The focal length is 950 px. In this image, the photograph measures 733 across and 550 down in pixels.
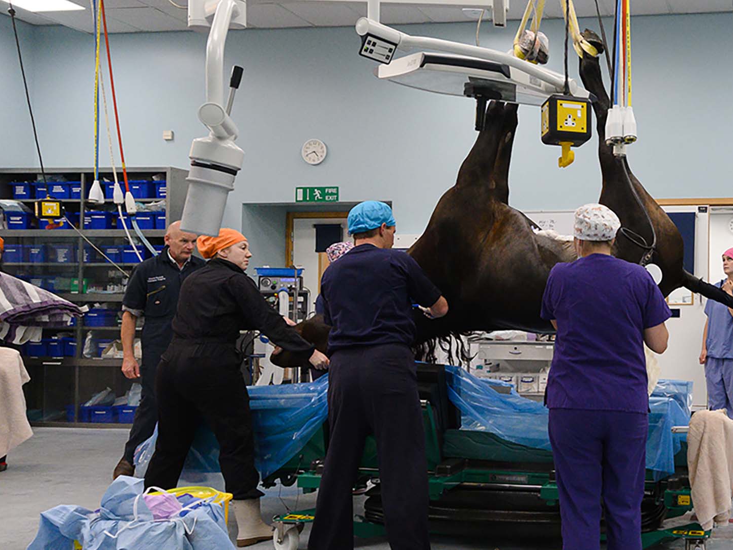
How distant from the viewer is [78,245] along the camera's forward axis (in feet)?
27.9

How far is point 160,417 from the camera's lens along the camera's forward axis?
4245 mm

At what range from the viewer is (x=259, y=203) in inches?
361

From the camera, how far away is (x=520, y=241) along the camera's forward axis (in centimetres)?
402

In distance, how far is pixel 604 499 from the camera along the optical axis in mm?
3326

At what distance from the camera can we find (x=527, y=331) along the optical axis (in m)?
4.18

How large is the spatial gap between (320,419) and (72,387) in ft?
17.2

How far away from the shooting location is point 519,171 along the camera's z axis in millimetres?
8770

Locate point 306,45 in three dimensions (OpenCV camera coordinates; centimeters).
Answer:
(-58, -220, 908)

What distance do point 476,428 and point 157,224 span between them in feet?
15.6

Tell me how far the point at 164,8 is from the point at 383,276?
574 centimetres

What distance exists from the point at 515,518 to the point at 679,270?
1305 mm

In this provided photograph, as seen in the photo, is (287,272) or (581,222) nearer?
(581,222)

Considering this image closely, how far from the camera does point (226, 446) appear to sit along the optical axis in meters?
4.19

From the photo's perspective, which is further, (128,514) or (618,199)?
(618,199)

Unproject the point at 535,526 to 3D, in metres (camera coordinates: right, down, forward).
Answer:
(0.75, 1.12, 4.25)

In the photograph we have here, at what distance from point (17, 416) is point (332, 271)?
2.71m

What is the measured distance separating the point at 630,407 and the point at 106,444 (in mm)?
5182

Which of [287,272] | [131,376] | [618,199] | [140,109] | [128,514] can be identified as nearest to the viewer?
[128,514]

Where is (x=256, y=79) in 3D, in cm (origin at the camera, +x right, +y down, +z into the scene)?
(-107, -189, 917)

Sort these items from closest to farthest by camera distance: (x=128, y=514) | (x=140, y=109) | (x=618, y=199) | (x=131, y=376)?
1. (x=128, y=514)
2. (x=618, y=199)
3. (x=131, y=376)
4. (x=140, y=109)

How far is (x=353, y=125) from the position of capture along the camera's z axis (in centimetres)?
901

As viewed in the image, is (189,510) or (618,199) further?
(618,199)
